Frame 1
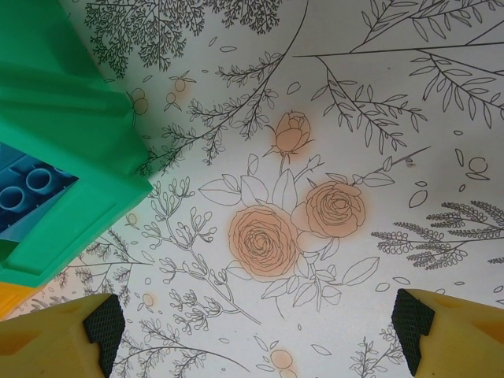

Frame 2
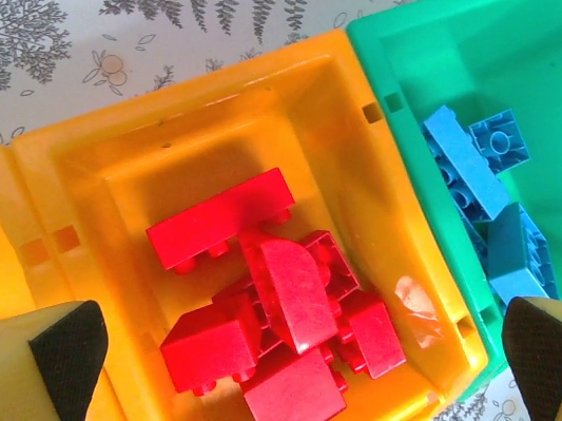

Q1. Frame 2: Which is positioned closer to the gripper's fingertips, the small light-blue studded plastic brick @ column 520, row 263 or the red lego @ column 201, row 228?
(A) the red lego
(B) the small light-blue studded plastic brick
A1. A

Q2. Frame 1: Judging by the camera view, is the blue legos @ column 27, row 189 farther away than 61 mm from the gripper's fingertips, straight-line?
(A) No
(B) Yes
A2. B

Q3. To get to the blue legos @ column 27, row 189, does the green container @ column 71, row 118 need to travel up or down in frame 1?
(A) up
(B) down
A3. B

